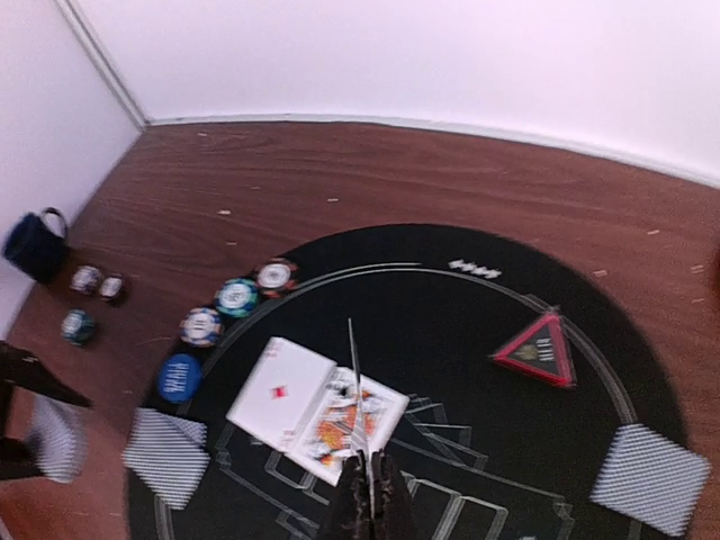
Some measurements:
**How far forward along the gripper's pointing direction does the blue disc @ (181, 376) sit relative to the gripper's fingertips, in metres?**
0.192

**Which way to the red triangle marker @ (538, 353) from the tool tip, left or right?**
right

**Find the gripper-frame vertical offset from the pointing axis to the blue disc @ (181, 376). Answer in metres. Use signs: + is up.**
-0.138

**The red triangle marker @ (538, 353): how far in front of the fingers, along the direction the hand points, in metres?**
0.155

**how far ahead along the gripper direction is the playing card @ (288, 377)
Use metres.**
0.182

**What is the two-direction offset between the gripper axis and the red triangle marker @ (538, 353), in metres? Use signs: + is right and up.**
0.130, -0.080

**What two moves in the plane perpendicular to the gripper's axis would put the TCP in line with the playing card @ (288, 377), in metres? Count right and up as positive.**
-0.067, -0.121

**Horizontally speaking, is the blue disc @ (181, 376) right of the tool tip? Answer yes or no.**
no

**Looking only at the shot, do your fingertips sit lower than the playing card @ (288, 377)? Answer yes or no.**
yes

